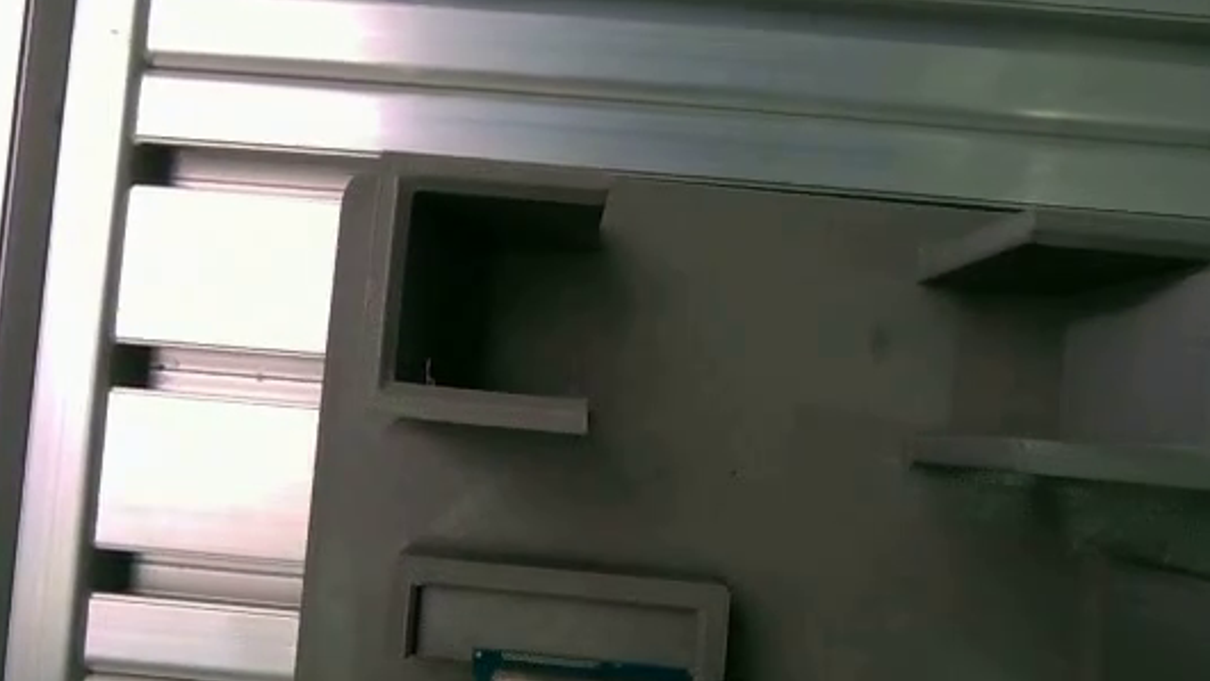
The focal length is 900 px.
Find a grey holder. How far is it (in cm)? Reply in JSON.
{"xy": [1106, 324], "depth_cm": 15.1}
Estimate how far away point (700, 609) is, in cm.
15.5
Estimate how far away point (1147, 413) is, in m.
0.140
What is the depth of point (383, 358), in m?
0.130
